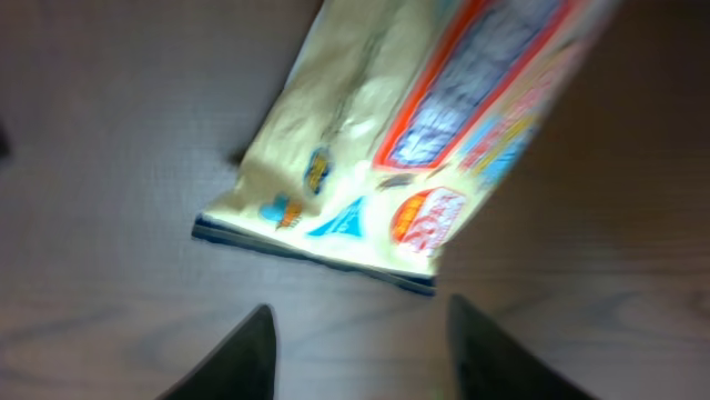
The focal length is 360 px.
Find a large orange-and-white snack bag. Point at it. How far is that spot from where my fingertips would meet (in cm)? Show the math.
Where the fingertips would meet: at (351, 330), depth ≈ 9.5 cm
Large orange-and-white snack bag: at (427, 79), depth ≈ 12.2 cm
Forward = object depth − fingertip depth = 12.2 − 9.5 = 2.7 cm
Right of the fingertips ≈ 2.6 cm
Down from the fingertips ≈ -7.5 cm
Total distance = √(forward² + right² + down²) = √(2.7² + 2.6² + (-7.5)²) = 8.4 cm
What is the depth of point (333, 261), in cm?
17.3
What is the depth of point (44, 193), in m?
0.179
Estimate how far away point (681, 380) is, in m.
0.323
